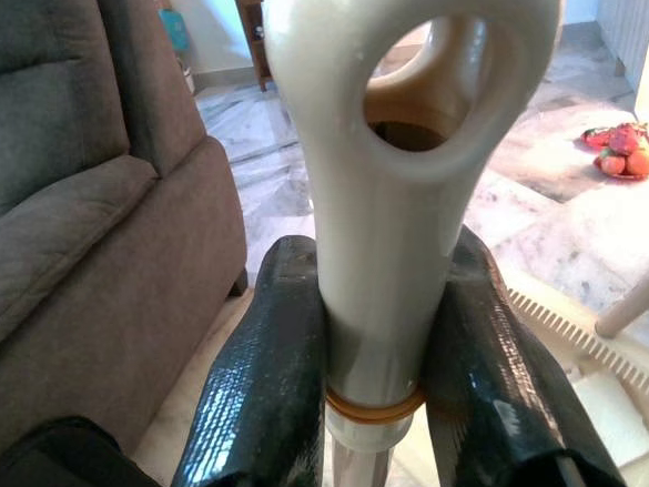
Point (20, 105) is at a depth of 0.81 meters.
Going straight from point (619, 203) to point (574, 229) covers 0.17 meters.
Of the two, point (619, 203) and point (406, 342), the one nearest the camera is point (406, 342).
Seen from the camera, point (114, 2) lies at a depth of 0.83 meters.
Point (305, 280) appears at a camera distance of 0.08 meters.
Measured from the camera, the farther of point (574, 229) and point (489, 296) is point (574, 229).
